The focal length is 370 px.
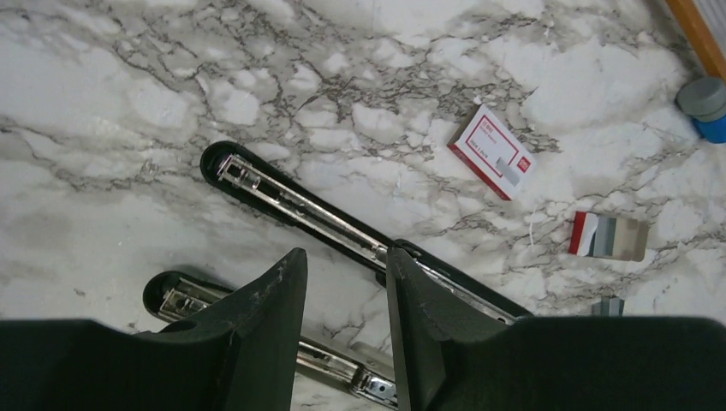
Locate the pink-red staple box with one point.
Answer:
(491,151)

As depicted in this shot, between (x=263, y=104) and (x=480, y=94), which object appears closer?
(x=263, y=104)

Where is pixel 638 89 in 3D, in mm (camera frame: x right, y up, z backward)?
(248, 110, -335)

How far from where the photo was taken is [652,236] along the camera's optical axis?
361 mm

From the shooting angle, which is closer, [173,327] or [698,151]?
[173,327]

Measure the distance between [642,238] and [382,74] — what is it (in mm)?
283

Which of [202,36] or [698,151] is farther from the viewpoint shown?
[698,151]

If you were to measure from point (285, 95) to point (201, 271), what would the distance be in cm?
12.2

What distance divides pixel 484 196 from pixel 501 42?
4.68 inches

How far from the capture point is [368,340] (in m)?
0.271

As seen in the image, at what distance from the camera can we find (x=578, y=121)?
31.6 centimetres

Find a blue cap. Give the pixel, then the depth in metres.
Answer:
(706, 107), 0.333 metres

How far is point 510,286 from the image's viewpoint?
0.309 meters

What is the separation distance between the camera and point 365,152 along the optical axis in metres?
0.256

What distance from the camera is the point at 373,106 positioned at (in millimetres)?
255

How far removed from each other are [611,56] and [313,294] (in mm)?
323

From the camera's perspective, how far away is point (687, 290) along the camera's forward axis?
0.386 meters

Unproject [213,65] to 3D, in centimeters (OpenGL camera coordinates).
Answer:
(-9.1, 8.6, -22.0)

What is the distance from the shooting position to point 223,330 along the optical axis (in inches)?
2.71
